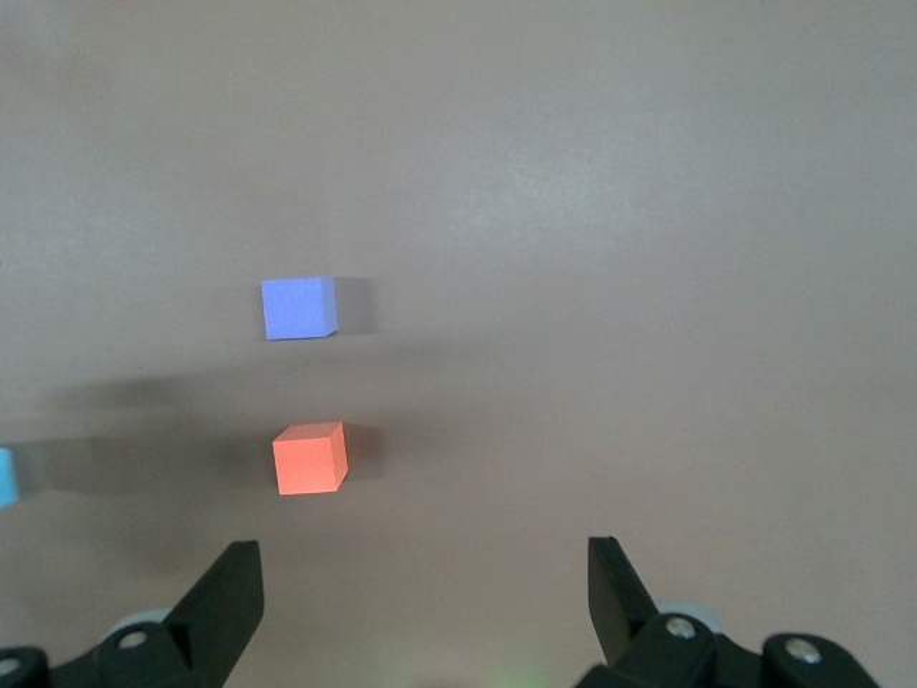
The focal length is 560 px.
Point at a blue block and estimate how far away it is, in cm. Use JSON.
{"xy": [301, 311], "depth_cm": 55.8}
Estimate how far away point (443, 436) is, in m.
0.641
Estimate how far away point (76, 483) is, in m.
0.653
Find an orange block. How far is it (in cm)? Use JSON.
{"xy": [310, 455], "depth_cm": 58.5}
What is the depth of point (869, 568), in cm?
65.6
